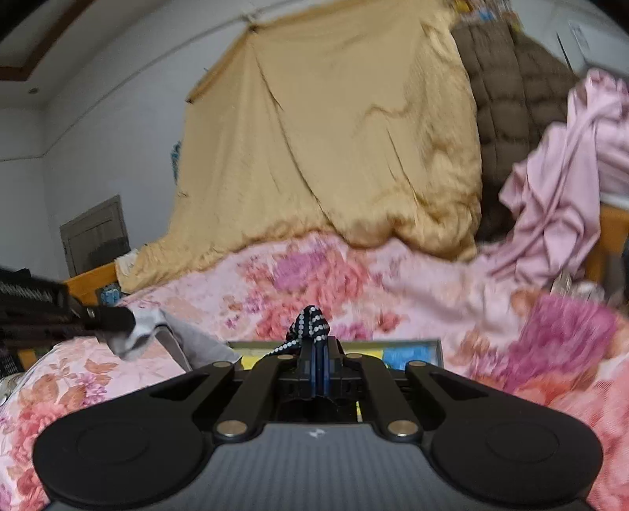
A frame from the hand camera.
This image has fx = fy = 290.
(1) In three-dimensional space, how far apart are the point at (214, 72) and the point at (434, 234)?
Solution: 47.5 in.
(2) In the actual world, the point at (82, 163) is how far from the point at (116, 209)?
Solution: 21.1 in.
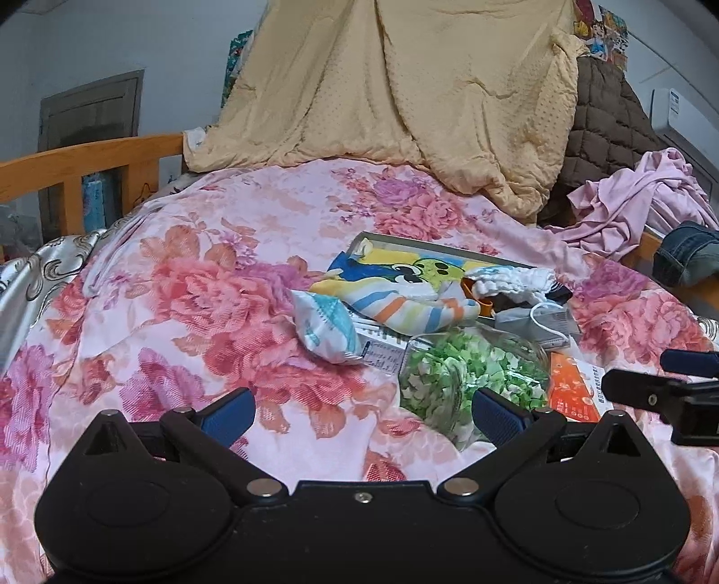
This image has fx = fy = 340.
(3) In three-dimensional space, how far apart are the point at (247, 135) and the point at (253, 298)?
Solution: 31.9 in.
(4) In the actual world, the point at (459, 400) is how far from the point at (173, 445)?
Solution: 8.4 in.
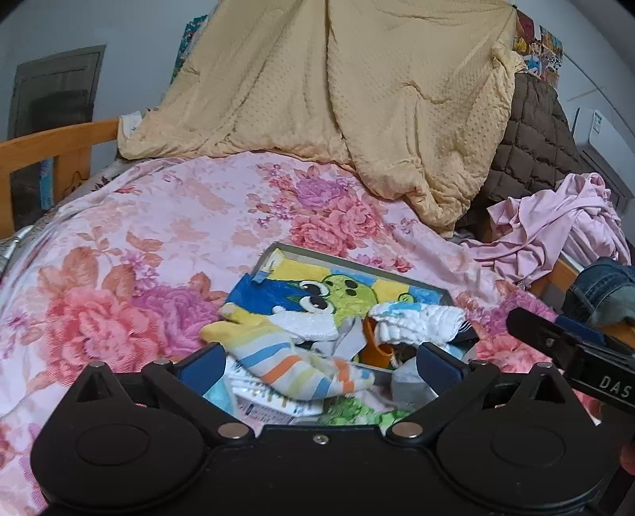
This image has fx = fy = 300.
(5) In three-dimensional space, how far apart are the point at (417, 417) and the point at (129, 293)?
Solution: 13.7 in.
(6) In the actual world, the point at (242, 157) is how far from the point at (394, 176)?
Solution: 15.8 in.
